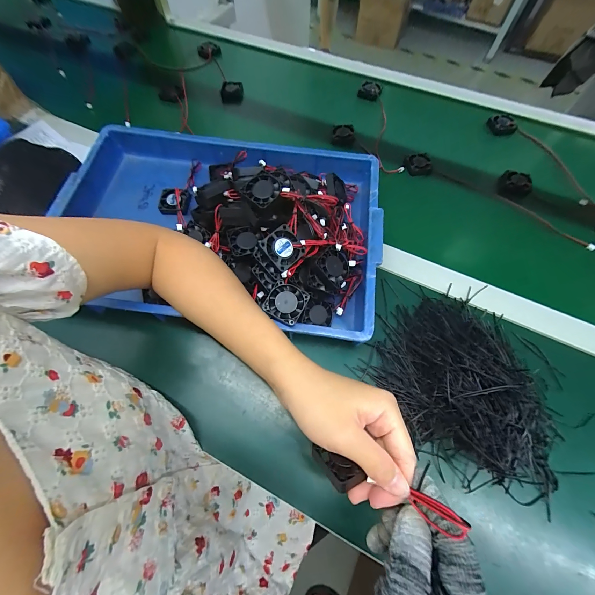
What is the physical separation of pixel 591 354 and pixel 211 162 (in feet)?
1.91

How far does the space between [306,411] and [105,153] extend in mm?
485

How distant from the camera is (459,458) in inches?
11.15

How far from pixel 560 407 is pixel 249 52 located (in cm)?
93.1

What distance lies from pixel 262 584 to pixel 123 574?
0.22m

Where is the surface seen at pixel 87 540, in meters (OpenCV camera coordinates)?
(-0.111, 0.130, 0.145)

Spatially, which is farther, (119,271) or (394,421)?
(119,271)

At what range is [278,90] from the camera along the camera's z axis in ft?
2.73

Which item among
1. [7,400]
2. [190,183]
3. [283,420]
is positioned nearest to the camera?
[7,400]

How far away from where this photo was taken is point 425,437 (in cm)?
29.0

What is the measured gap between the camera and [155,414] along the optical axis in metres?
0.24

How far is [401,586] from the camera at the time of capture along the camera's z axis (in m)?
0.15

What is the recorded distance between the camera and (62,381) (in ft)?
0.59

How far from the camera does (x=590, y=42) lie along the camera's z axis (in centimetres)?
90.5

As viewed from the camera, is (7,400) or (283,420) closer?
(7,400)

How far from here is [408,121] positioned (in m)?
0.58

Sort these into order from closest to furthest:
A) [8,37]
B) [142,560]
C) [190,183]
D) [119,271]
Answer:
[142,560], [119,271], [190,183], [8,37]

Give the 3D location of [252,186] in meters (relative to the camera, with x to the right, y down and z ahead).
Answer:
(-0.051, -0.126, 0.314)

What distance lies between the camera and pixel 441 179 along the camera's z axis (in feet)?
1.52

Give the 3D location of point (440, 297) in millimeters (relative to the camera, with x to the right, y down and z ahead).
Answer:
(189, 1, 366)

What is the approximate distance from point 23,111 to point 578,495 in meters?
1.00

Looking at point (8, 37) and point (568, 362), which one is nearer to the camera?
point (568, 362)

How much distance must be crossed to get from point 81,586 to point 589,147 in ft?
4.71
